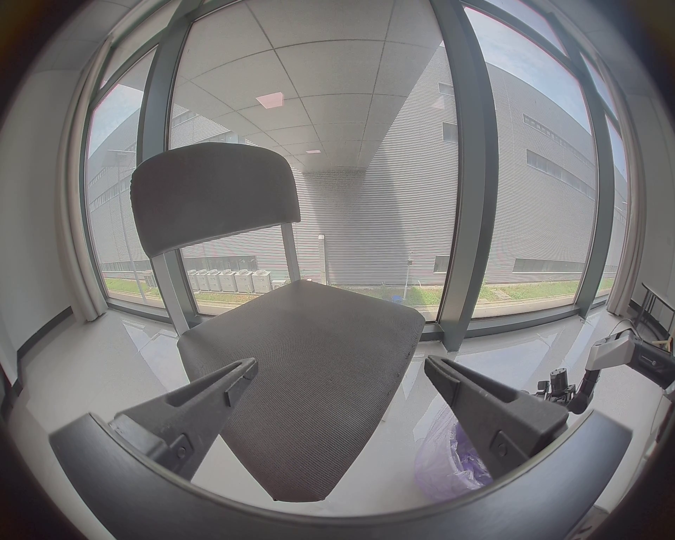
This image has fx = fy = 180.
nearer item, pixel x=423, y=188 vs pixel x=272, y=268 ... pixel x=423, y=188
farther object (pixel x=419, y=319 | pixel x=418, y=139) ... pixel x=418, y=139
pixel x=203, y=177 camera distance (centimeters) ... 27.8
